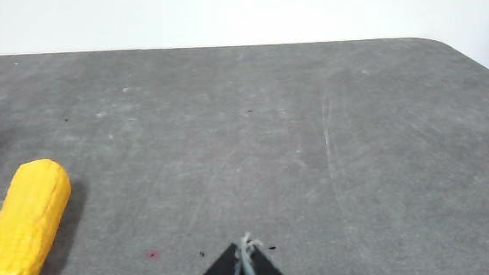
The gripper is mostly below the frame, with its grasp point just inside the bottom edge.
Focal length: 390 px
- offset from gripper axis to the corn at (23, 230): left by 15.1 centimetres, then down by 5.8 centimetres
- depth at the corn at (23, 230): 26.7 centimetres
